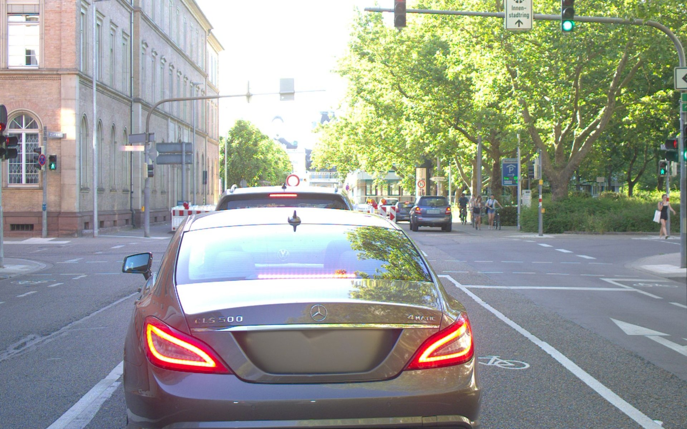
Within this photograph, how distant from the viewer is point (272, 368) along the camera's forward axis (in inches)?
223

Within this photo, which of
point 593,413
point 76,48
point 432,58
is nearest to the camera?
point 593,413

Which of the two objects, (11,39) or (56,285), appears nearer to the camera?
(56,285)

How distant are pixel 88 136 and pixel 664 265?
23.7 meters

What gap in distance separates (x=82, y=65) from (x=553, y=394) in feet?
122

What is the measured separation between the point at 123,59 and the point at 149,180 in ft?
21.2

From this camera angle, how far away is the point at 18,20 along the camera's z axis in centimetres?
4445

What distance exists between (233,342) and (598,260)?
25.2 m

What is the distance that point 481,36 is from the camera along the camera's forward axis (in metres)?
49.9

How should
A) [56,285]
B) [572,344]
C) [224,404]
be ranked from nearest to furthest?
[224,404], [572,344], [56,285]

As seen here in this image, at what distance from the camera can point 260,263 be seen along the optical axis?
20.7 ft

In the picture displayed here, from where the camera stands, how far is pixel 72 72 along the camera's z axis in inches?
1739

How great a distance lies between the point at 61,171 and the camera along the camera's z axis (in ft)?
146

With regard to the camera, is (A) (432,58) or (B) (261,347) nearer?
(B) (261,347)

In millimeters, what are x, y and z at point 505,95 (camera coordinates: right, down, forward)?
(7099, -4954, 53168)

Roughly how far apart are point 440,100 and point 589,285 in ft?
148

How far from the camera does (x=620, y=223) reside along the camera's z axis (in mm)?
49008

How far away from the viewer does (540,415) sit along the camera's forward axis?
8559mm

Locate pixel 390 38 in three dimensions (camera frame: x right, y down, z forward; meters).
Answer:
(2.81, -9.76, 70.27)

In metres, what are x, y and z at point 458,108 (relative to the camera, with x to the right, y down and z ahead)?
(7.04, -6.11, 73.81)

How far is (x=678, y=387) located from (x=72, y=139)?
120 ft

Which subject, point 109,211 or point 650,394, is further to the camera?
point 109,211

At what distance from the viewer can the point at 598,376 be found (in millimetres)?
10577
